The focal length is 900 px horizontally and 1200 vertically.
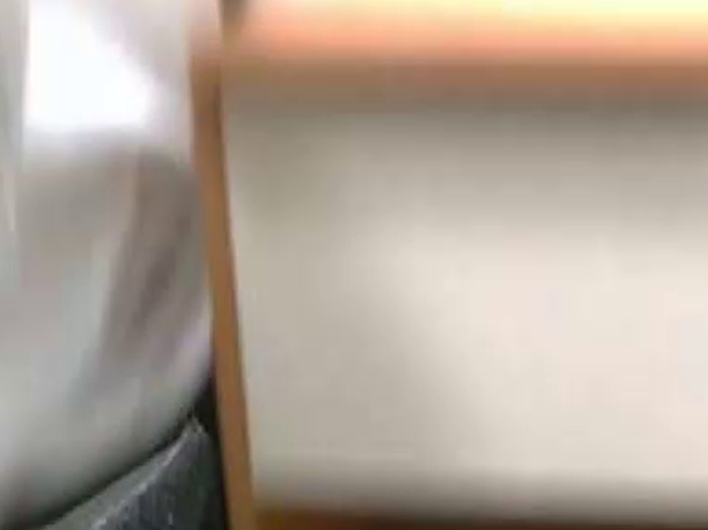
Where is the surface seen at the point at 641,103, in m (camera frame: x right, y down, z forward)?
(0.120, -0.051, 0.366)

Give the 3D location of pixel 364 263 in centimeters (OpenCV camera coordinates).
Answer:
(0.6, 0.0, 41.8)

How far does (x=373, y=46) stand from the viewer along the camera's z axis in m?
0.39

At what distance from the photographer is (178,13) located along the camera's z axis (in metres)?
0.53

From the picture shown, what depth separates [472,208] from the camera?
399 mm

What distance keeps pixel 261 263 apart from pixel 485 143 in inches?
4.49

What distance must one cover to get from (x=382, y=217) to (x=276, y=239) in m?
0.05

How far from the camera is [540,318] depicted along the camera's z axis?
40.4 centimetres

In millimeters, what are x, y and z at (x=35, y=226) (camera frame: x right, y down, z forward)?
(-126, -10, 388)

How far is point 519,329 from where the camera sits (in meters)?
0.41

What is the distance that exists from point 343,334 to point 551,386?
0.326 feet

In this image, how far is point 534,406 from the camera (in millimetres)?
416

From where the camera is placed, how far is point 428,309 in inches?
16.41

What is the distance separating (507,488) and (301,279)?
124 mm

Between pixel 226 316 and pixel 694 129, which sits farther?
pixel 226 316

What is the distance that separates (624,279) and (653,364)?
0.03 meters

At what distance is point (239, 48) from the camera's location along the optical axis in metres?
0.41

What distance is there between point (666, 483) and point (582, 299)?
8.3 cm

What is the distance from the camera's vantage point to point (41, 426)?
0.40 meters
